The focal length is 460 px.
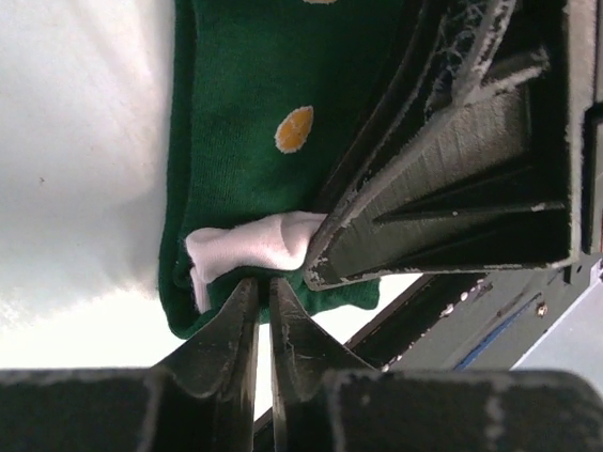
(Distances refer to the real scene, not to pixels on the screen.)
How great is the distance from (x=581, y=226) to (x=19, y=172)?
0.147 metres

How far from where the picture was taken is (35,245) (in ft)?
0.407

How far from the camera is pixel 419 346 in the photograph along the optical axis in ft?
0.897

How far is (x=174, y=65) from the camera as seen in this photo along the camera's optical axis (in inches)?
5.03

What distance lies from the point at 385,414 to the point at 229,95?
0.373 feet

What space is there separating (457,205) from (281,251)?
0.052m

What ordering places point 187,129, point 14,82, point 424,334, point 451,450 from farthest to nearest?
point 424,334 > point 187,129 > point 14,82 > point 451,450

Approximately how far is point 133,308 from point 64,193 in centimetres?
4.6

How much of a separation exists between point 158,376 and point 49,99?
106 mm

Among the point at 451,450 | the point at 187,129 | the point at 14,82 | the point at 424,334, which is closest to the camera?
the point at 451,450

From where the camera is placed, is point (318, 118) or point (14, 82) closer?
point (14, 82)

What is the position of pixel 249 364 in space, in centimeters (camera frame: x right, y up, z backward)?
(-1.1, -3.0, -9.8)

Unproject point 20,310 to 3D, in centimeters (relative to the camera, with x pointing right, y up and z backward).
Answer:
(-8.3, -2.5, -12.8)

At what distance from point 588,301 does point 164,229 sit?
0.404 metres

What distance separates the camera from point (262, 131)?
0.459 ft

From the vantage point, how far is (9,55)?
0.105m

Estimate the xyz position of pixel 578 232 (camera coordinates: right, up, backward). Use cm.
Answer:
(7.2, -0.2, -12.5)

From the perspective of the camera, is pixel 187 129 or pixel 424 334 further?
pixel 424 334

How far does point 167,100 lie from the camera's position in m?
0.132

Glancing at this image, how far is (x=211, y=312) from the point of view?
143mm

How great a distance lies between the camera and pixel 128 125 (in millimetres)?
128

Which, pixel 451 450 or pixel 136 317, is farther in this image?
pixel 136 317

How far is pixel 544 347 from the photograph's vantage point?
15.60 inches
